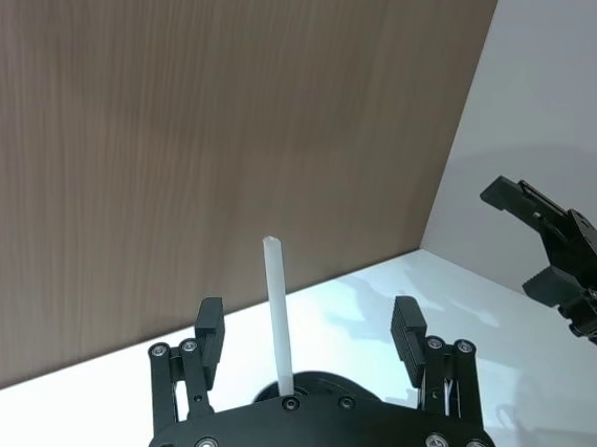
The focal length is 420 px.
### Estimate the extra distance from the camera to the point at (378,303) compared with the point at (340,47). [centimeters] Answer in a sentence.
How much farther the point at (378,303) is than the point at (340,47) from the camera: 15.9 cm.

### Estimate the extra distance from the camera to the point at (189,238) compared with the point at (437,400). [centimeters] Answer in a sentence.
How much farther the point at (189,238) is than the point at (437,400) from the camera: 25.8 cm.

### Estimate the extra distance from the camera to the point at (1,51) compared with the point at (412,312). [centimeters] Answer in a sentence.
How much farther the point at (1,51) is than the point at (412,312) from the camera: 7.8 cm.

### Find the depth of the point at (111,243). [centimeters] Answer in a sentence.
From where the picture was taken, the point at (111,243) is about 32.6 cm away.

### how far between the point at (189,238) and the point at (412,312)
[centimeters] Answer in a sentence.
Measured point to point, the point at (189,238) and the point at (412,312) are 26.8 cm apart.

